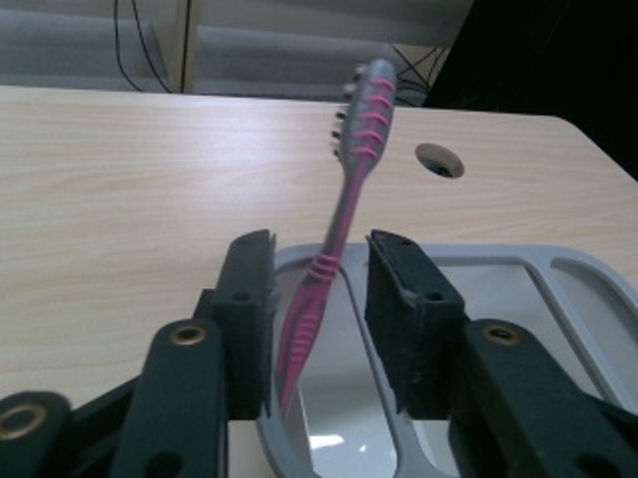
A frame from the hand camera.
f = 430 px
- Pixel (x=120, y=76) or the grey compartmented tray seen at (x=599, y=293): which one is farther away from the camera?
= pixel (x=120, y=76)
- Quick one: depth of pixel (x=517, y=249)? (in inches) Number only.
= 6.7
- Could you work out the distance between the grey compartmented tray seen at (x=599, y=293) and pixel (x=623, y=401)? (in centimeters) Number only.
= 5.2
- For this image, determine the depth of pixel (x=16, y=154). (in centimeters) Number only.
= 26.9
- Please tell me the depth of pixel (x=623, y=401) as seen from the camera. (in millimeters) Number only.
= 137
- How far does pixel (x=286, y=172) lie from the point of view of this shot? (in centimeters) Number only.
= 33.9
